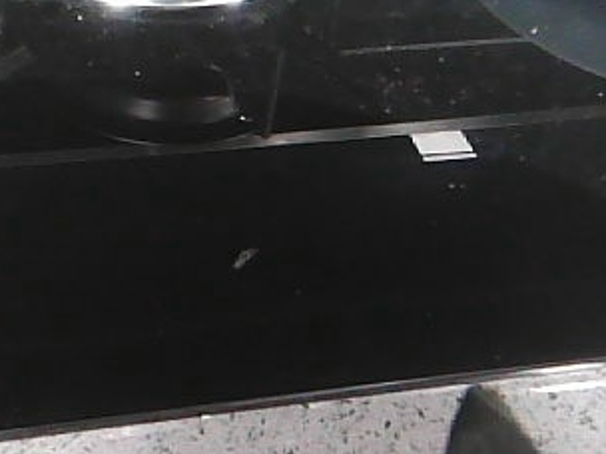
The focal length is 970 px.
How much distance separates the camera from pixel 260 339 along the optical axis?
0.895 feet

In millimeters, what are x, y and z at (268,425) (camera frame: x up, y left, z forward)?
(-53, 9, 260)

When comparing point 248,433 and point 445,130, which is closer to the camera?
point 248,433

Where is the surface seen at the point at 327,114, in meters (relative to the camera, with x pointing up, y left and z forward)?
(0.037, -0.008, 0.328)

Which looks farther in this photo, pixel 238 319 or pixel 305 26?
pixel 305 26

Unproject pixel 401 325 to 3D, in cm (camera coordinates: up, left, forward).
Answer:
(-2.8, -2.8, 28.3)

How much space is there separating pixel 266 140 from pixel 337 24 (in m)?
0.063

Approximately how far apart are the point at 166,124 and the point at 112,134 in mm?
18

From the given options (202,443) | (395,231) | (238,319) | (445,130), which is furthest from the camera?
(445,130)

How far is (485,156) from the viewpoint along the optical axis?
0.328 m

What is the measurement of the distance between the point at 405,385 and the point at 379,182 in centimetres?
7.1

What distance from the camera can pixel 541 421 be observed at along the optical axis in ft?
0.902

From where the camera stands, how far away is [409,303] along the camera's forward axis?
0.288 meters

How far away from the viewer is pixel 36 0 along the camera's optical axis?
0.338 metres

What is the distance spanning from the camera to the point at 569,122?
0.343 meters

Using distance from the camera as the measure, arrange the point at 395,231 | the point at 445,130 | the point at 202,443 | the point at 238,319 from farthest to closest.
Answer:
the point at 445,130 → the point at 395,231 → the point at 238,319 → the point at 202,443

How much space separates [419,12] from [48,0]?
13.3 centimetres

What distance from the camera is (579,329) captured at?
29.3 centimetres

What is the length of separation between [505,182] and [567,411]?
3.13 inches

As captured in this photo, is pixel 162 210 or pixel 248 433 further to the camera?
pixel 162 210

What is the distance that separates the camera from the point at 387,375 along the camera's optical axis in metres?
0.273

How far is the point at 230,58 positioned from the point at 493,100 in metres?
0.091

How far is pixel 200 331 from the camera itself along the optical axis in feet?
0.888
